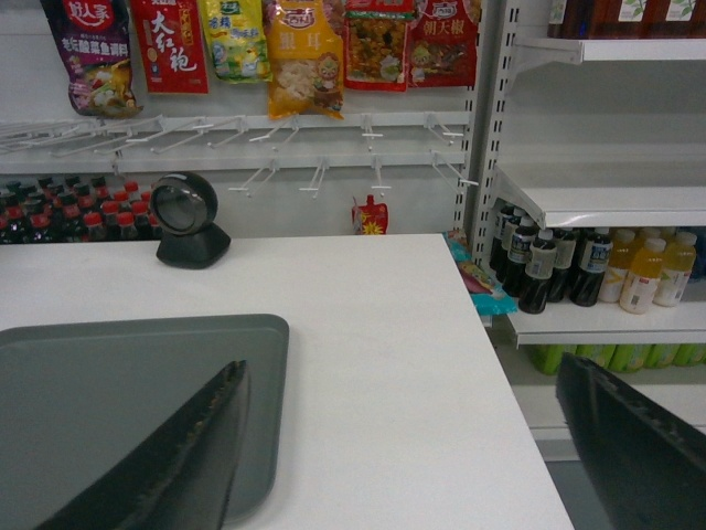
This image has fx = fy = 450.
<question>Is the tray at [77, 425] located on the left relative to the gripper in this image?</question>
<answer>yep</answer>
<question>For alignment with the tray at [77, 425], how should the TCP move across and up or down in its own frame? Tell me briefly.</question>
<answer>Move 26.9cm left and 25.3cm down.</answer>
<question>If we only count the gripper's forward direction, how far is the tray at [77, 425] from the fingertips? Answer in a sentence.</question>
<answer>To be level with the tray at [77, 425], the gripper must still advance 19.7cm.</answer>
